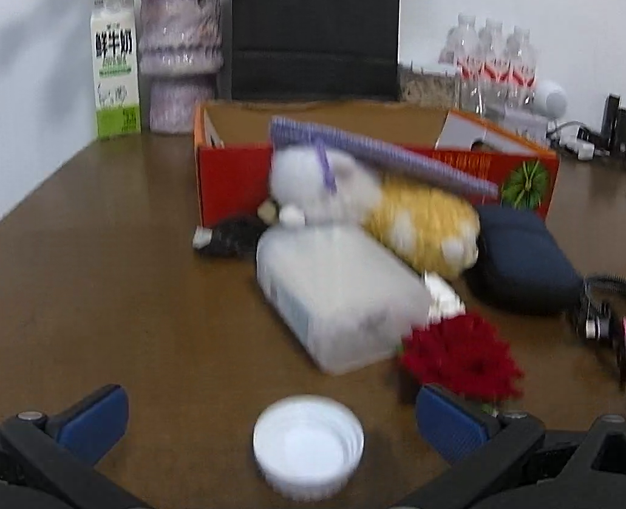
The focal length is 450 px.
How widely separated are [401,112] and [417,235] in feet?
1.173

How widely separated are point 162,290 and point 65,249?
0.113 metres

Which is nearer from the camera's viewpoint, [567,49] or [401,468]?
[401,468]

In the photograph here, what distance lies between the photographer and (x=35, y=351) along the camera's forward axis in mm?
213

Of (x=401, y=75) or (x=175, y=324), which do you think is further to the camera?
(x=401, y=75)

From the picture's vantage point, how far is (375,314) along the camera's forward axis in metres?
0.212

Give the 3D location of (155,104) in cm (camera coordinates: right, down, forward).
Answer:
(-24.8, -24.4, 66.8)

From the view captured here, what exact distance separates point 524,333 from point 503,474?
204 mm

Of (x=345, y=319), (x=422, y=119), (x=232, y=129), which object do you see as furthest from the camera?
(x=422, y=119)

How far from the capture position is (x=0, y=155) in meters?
0.743

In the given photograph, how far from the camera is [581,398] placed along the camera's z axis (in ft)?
0.669

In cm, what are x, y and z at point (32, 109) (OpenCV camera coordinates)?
(-53.0, -28.8, 71.7)

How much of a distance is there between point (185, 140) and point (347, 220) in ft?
1.486

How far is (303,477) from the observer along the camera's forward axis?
147 millimetres

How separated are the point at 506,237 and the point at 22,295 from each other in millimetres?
336

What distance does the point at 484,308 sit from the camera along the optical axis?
27.7 cm

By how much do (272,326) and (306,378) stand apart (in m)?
0.046

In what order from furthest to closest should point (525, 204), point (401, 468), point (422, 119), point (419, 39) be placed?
point (419, 39) > point (422, 119) > point (525, 204) > point (401, 468)

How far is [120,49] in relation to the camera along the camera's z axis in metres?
0.617

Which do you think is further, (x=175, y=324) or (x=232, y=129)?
(x=232, y=129)

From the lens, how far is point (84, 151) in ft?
1.946

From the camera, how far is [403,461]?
0.172 meters

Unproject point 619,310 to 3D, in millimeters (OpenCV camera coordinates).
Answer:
(230, 38, 281)
